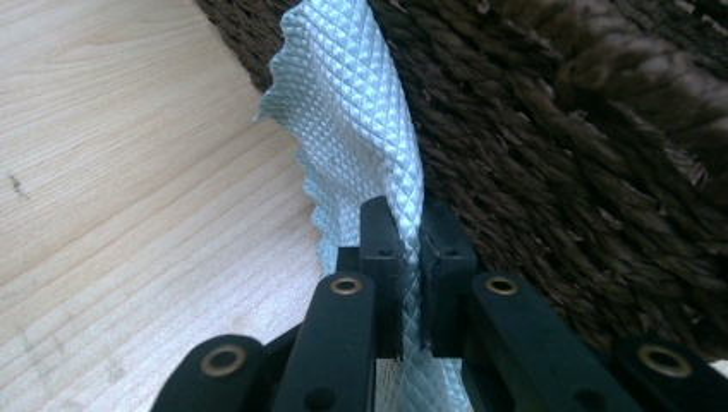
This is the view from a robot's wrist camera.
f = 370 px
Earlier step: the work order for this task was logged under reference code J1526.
Give me the range from the camera to the surface at (x=440, y=344). (Unit: centimetres) Round it. Spell it out. eight centimetres
What's the distance to the sheet at (x=361, y=103) from the camera position? (Unit: centimetres) Round it. Spell it out. ten centimetres
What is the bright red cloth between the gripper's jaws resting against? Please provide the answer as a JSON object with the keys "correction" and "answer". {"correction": "The cloth is light blue, not bright red.", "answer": "It is next to a dark brown woven object."}
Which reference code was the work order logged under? Reference code J1526.
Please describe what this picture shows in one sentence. A black gripper holds a light blue textured cloth with a jagged edge beside a dark brown woven basket on a pale wooden surface.
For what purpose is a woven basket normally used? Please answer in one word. Storage
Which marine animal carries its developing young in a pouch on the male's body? The seahorse.
